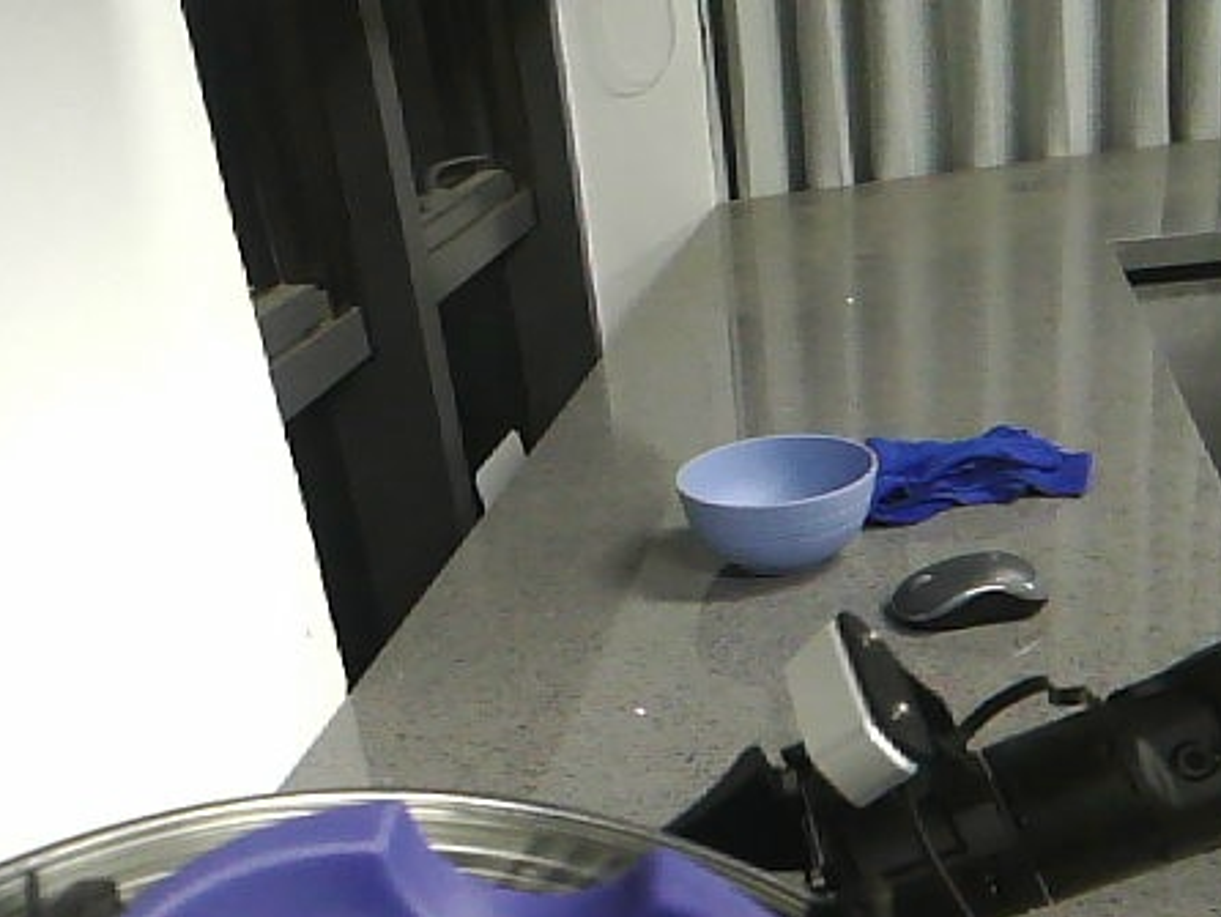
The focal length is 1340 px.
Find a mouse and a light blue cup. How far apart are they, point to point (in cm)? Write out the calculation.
Mouse: at (967, 589), depth ≈ 86.2 cm
Light blue cup: at (795, 507), depth ≈ 92.3 cm
Offset across the image ≈ 11.1 cm
Depth offset = 92.3 − 86.2 = 6.1 cm
Distance = √(offset across the image² + depth offset²) = √(11.1² + 6.1²) = 12.7 cm
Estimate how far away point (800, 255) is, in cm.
196.7
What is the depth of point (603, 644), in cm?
93.5
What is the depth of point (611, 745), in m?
0.81
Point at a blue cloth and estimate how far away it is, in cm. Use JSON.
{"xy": [1008, 463], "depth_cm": 104.1}
